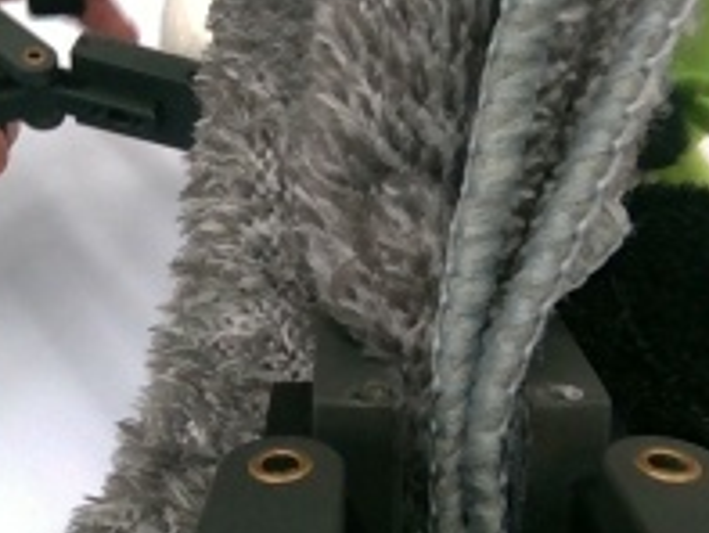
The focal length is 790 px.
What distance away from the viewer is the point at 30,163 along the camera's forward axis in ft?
1.194

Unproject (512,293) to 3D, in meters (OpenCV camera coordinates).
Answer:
(0.016, 0.003, 0.081)

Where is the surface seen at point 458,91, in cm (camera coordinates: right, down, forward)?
(1.1, -1.9, 8.5)

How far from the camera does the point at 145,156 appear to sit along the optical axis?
34.5 cm

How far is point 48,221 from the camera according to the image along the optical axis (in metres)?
0.345

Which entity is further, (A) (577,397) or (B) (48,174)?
(B) (48,174)

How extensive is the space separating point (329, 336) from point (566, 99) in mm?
37

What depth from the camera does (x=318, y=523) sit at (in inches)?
2.48

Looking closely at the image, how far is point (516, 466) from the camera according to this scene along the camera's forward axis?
79 millimetres

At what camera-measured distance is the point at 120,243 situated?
1.076ft

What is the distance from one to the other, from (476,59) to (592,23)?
0.012 m

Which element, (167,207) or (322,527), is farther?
(167,207)

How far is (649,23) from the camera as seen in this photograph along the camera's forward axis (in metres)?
0.076

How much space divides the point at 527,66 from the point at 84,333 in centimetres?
27.1

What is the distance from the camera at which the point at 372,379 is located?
82mm

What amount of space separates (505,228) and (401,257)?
13 mm

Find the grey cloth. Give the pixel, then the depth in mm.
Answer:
(394, 135), 88 mm

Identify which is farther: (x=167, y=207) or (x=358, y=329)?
(x=167, y=207)
